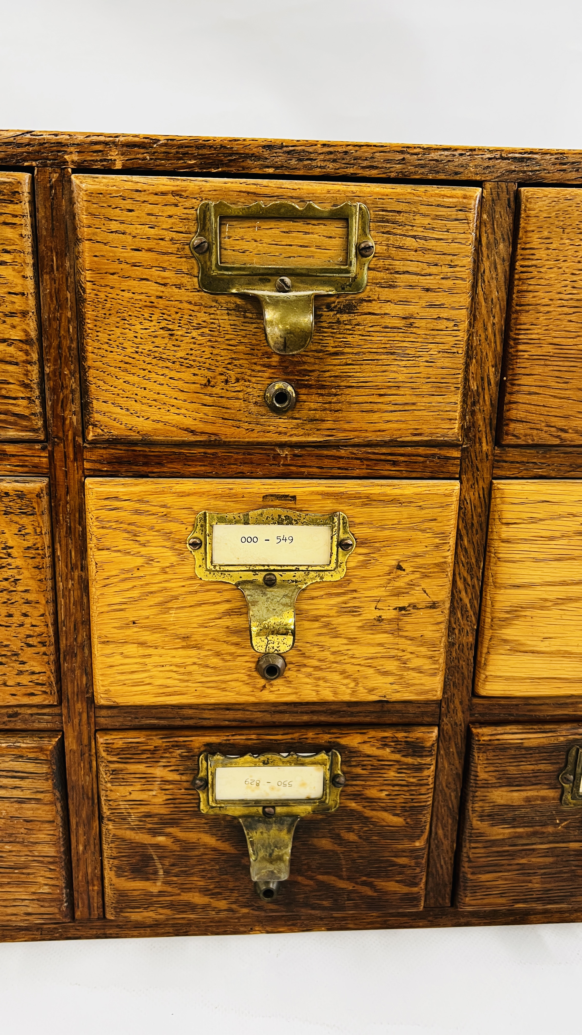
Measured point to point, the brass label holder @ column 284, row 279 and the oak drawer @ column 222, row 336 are 1.3 in apart.
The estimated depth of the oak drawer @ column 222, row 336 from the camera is 14.7 in.
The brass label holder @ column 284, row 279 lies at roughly 14.3 in from the camera.
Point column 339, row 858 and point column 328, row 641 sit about 4.1 in from each other.
